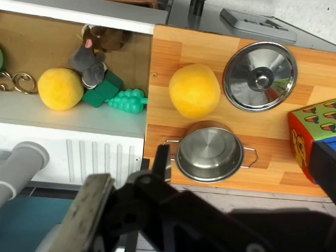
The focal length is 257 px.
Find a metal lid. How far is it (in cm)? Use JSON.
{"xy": [260, 77], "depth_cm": 32.9}
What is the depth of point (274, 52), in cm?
31.8
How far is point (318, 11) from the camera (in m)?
0.832
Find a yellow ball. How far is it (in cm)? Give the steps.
Pixel: (60, 89)
Edge pixels: (54, 68), (67, 109)
Span in the image = √((67 − 54)² + (109 − 68)²) = 43 px
Physical span ≈ 6.6 cm
Distance = focal length × physical span / span in the image = 257 × 6.6 / 43 = 39.4 cm
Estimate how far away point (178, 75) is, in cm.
30.8
